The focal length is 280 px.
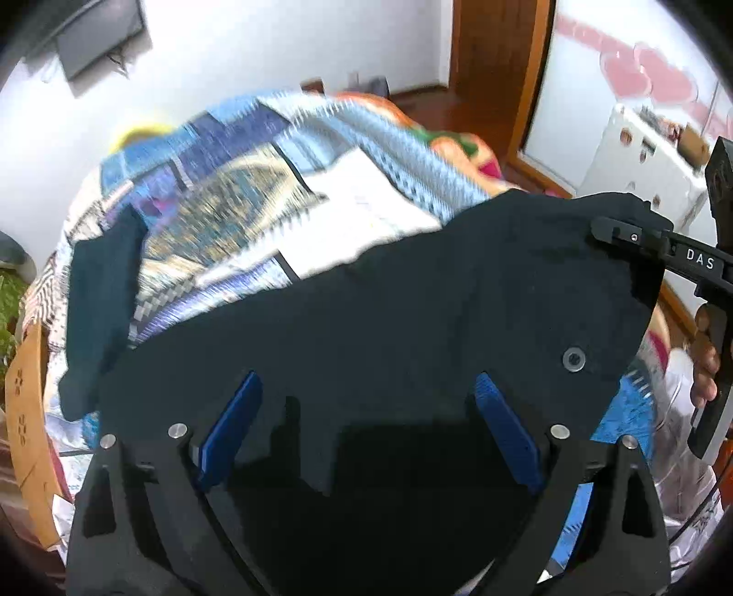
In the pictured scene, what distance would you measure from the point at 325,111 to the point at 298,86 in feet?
4.05

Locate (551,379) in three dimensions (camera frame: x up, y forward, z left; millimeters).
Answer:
(-46, 126, -101)

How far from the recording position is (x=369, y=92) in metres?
1.25

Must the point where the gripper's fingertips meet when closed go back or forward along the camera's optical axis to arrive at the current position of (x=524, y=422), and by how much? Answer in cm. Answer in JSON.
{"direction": "back", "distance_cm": 5.8}

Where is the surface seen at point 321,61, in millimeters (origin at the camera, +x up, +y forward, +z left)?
(1319, 1166, 261)

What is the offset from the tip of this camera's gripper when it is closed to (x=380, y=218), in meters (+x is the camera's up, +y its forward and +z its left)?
(0.110, 0.139, -0.013)

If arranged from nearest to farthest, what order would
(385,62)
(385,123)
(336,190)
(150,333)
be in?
(150,333) < (336,190) < (385,123) < (385,62)

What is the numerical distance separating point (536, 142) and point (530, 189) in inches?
9.42

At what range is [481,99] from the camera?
5.032 ft

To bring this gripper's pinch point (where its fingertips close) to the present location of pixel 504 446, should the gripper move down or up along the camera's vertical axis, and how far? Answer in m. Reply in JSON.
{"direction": "down", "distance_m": 0.018}

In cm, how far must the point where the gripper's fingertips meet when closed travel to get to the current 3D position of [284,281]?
12.8

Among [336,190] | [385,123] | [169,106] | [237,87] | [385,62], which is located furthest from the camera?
[385,62]

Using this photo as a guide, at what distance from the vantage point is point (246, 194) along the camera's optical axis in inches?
11.83

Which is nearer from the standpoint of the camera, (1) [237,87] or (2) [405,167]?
(2) [405,167]

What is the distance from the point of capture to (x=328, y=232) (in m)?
0.26

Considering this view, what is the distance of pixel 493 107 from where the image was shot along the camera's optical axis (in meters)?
1.50

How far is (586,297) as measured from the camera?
151mm

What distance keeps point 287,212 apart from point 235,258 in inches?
2.93

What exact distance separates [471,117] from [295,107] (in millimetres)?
1638

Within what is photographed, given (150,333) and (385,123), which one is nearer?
(150,333)

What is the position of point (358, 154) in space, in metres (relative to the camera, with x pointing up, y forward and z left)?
(0.188, 0.343, 0.012)

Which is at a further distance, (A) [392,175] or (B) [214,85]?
(B) [214,85]

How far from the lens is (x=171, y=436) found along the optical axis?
0.06 m

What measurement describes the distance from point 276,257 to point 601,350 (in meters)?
0.27

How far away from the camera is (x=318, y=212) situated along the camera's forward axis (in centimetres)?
27.9

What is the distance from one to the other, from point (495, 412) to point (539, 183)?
4.536 ft

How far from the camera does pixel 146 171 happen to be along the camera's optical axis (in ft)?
1.33
